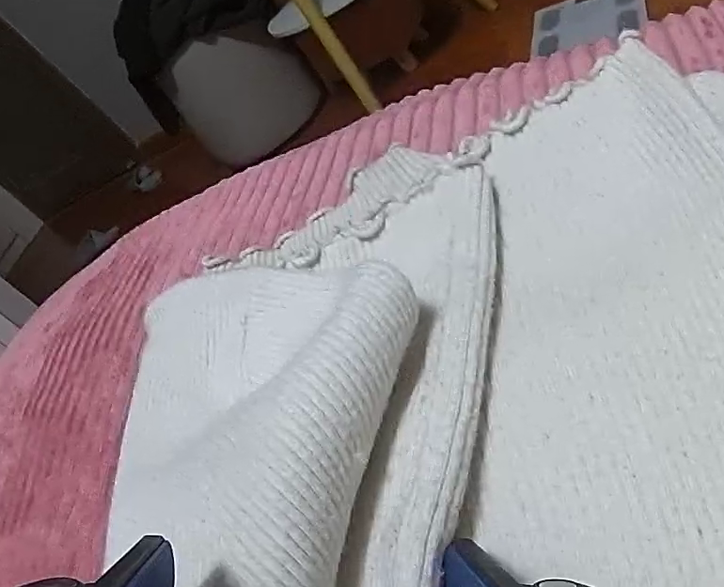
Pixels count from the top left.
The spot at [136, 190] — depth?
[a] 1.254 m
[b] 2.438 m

[b]

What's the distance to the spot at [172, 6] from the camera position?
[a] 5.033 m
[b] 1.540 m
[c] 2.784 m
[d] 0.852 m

[b]

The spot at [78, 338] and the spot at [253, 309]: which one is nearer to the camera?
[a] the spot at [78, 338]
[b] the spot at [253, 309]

[b]

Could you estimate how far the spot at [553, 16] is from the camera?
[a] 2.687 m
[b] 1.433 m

[b]

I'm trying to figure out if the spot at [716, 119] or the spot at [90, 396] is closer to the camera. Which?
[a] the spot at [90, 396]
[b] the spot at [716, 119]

[b]

